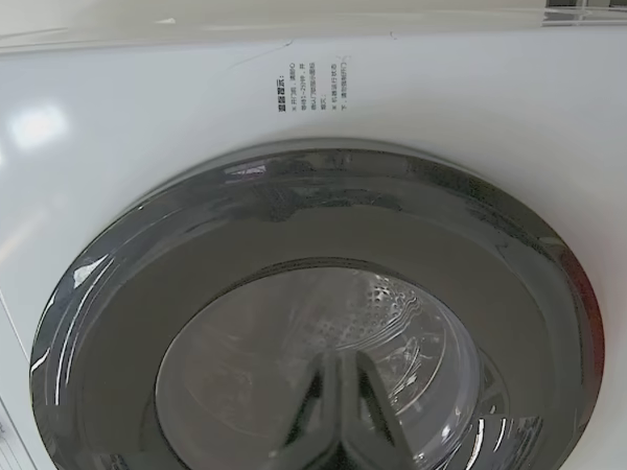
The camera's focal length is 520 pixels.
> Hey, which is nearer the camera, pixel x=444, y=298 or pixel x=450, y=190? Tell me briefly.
The closer one is pixel x=450, y=190.
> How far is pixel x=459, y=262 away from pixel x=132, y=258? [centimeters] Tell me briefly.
It's about 21.0 cm.
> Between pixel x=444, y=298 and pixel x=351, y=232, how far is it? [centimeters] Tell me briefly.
Roughly 9.1 cm.
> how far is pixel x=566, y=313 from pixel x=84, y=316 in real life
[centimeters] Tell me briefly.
My estimate is 33.2 cm.
